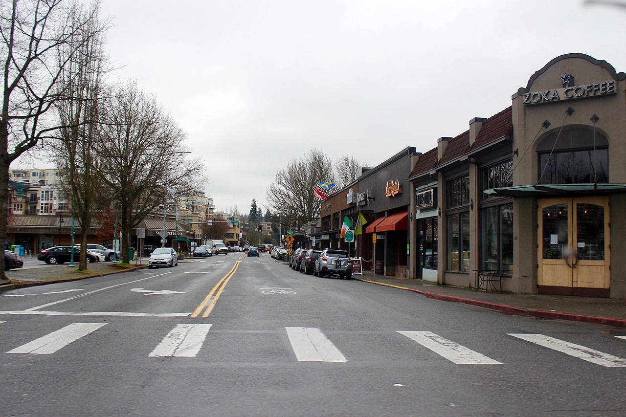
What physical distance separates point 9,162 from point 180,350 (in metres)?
15.5

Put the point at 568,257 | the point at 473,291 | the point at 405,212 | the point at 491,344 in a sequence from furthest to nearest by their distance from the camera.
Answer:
the point at 405,212 > the point at 473,291 > the point at 568,257 > the point at 491,344

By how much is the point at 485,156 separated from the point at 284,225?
51.1 metres

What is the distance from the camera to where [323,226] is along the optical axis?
59219mm

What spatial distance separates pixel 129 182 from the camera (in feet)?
116

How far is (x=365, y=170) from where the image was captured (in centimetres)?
4291

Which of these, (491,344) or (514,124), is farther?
(514,124)

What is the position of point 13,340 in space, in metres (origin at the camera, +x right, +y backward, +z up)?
(-4.52, -7.75, -1.99)

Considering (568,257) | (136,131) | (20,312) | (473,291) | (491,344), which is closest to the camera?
(491,344)

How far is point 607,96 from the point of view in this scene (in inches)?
621

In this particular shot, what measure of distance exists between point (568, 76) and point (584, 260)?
19.3 feet

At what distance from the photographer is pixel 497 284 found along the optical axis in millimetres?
18297

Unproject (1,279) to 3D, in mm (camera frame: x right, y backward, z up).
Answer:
(-11046, -18172, -2530)

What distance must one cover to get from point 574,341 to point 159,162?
105 ft

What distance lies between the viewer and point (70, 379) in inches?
219

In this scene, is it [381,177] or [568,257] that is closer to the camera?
[568,257]

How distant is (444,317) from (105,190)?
1189 inches

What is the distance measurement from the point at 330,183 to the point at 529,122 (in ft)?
141

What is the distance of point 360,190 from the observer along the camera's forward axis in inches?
1583

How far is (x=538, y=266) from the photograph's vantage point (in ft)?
54.6

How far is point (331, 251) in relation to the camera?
29.4m

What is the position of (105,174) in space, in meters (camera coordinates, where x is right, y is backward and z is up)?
(-14.25, -35.22, 2.32)

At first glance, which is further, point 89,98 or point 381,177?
point 381,177
